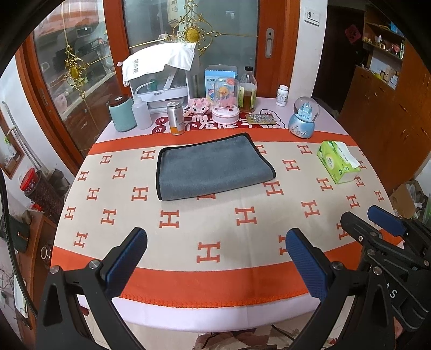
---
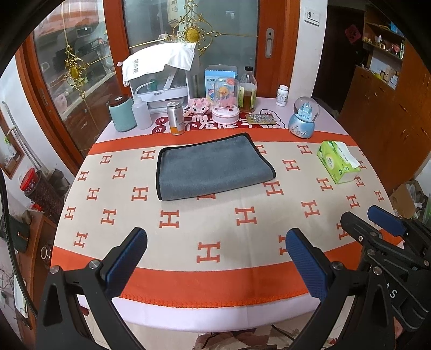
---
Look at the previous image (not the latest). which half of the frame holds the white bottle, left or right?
right
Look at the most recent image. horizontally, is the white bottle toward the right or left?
right
